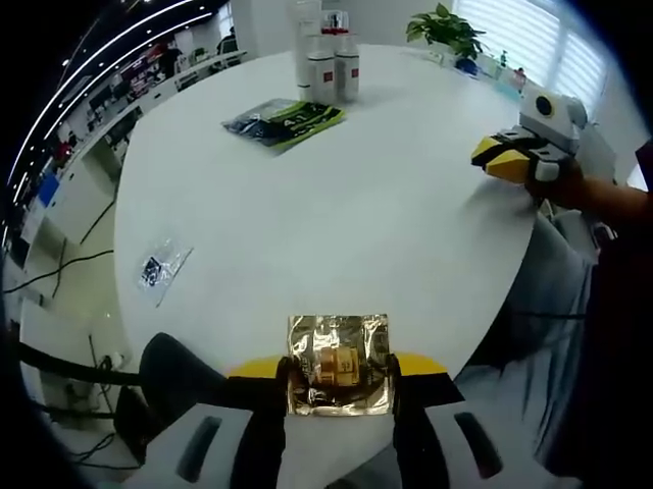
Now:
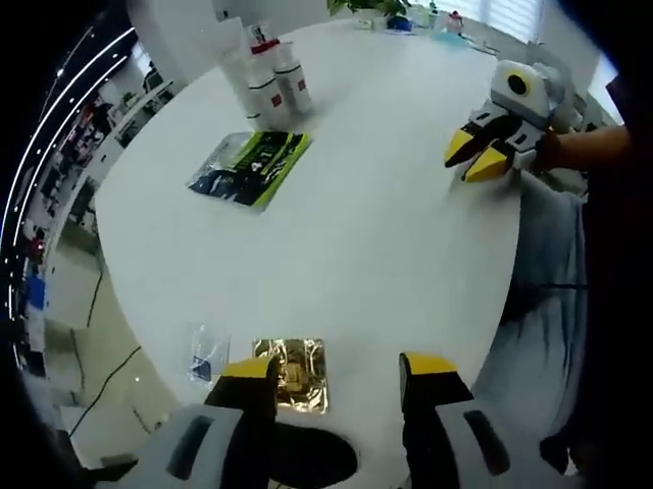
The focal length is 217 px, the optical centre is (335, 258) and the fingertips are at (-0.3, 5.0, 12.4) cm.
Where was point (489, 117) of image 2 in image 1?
[516, 136]
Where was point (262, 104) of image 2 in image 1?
[315, 75]
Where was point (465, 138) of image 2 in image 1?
[493, 142]
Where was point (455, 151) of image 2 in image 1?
[482, 150]
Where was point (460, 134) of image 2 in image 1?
[489, 140]
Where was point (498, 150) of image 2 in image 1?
[522, 152]
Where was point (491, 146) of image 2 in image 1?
[515, 149]
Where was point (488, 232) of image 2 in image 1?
[496, 246]
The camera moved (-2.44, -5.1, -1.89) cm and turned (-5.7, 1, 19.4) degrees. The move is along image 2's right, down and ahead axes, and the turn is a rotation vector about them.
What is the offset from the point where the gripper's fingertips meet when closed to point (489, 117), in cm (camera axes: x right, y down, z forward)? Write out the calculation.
Match in image 1: (516, 136)
Lens distortion: too large to triangulate
Depth ≈ 14.4 cm
Right of the camera ≈ 15.9 cm
Down from the camera ≈ -14.5 cm
From the fingertips = (right, down, depth) - fingertips = (15.9, -14.5, 14.4) - (-0.3, 5.0, 12.4) = (16.2, -19.5, 2.0) cm
Between the fingers? no
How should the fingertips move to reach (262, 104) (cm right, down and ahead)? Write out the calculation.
Match in image 1: (315, 75)
Lens distortion: too large to triangulate
Depth ≈ 20.4 cm
Right of the camera ≈ -8.9 cm
Down from the camera ≈ -18.8 cm
From the fingertips = (right, down, depth) - fingertips = (-8.9, -18.8, 20.4) - (-0.3, 5.0, 12.4) = (-8.6, -23.8, 8.0) cm
Between the fingers? no
